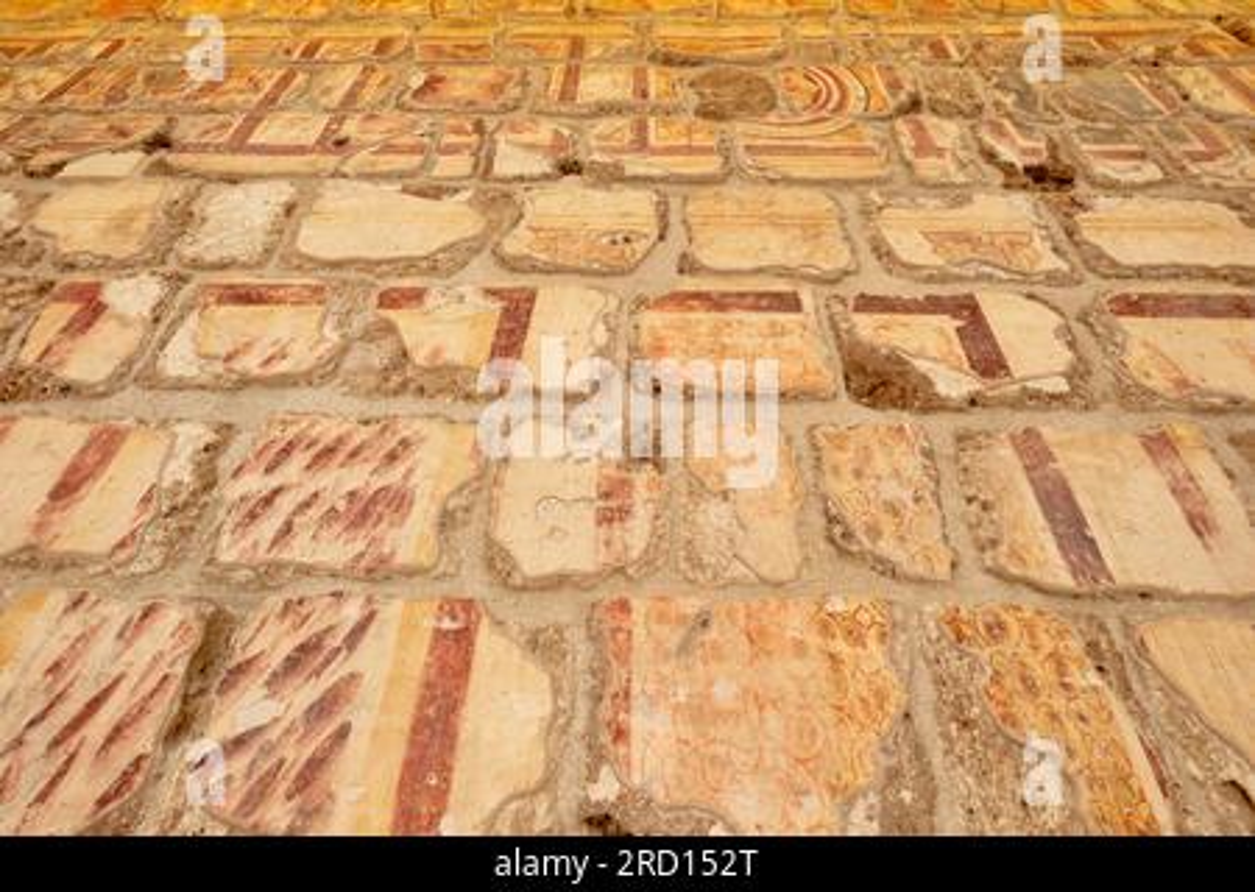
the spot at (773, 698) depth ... 4.2 ft
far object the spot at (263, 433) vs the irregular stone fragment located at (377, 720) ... the spot at (263, 433)
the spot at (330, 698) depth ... 4.2 ft
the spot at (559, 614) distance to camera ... 4.5 ft
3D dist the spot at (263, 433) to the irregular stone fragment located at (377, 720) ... 1.5 ft
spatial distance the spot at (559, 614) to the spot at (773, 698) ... 0.8 ft
